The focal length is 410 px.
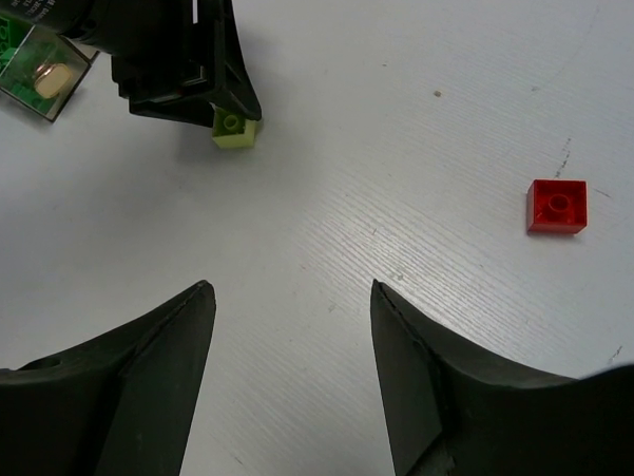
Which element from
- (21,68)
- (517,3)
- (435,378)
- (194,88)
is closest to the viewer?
(435,378)

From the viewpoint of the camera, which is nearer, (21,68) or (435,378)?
(435,378)

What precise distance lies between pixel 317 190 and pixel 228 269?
0.324ft

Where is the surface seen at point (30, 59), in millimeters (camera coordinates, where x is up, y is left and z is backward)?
(174, 280, -396)

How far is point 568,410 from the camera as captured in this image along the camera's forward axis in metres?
0.043

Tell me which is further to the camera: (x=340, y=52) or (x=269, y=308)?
(x=340, y=52)

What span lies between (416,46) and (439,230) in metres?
0.169

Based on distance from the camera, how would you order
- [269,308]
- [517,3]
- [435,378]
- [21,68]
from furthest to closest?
[21,68], [517,3], [269,308], [435,378]

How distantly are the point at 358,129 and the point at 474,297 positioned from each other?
0.543 ft

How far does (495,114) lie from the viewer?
12.94 inches

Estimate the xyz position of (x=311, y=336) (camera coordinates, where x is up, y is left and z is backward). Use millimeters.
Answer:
(-74, 4, -310)

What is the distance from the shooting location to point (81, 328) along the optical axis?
0.358 metres

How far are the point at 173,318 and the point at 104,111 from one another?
0.404 metres

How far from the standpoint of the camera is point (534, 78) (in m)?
0.330

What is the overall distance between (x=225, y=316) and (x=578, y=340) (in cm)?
25.3

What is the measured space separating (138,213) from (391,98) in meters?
0.250

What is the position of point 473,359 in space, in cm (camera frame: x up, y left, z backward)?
(-2.4, -3.1, -8.1)

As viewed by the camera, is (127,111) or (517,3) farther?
(127,111)

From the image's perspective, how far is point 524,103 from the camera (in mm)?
326

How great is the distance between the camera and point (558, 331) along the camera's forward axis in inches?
10.78

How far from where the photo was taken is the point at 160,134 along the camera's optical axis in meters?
0.402

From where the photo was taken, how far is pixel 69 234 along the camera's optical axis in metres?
0.392

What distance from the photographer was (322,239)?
0.331 meters
